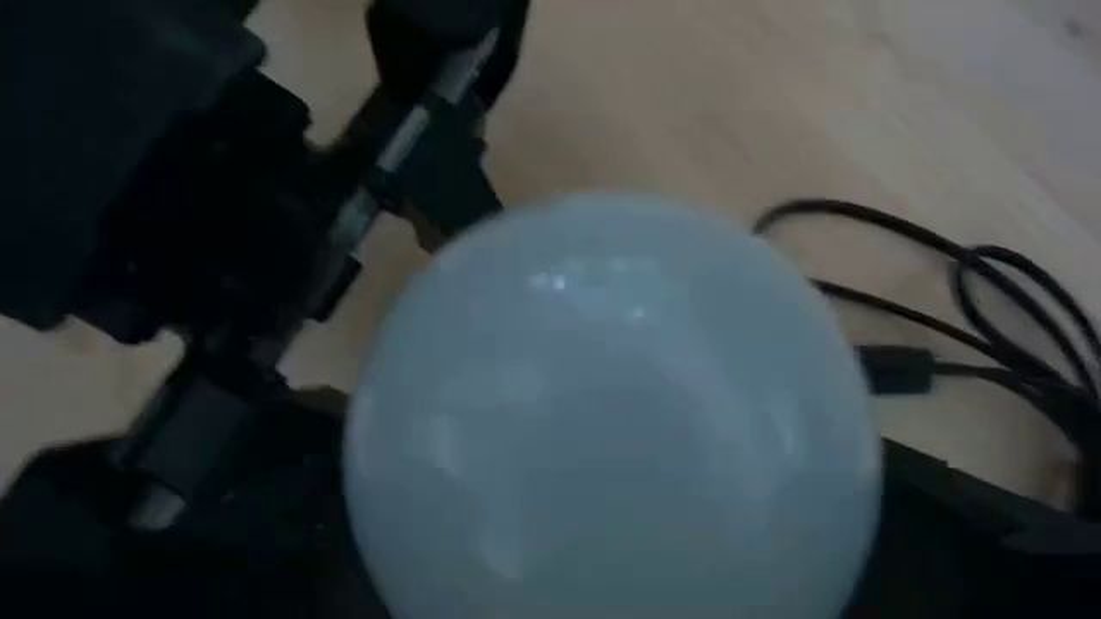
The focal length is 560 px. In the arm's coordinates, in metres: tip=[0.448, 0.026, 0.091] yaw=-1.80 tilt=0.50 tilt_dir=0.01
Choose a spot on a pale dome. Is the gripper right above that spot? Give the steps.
Pale dome: at (611, 413)
Going straight down, the gripper lands at: (607, 408)
Offset right in the picture ≈ 0.002 m
Offset up in the picture ≈ 0.001 m
Picture right, in the arm's axes = (cos(yaw), sin(yaw)) = (cos(-1.80), sin(-1.80)) = (-0.227, -0.974)
Picture up, in the arm's axes = (-sin(yaw), cos(yaw)) = (0.974, -0.227)
Move = offset right * picture right + offset up * picture up = 0.002 * (-0.227, -0.974) + 0.001 * (0.974, -0.227) = (0.001, -0.002) m
Goal = tip + move = (0.448, 0.026) + (0.001, -0.002) = (0.449, 0.024) m
Length of the move = sqrt(0.001^2 + (-0.002)^2) = 0.002 m
Lined up (within 0.02 m)? 0.002 < 0.02, so yes
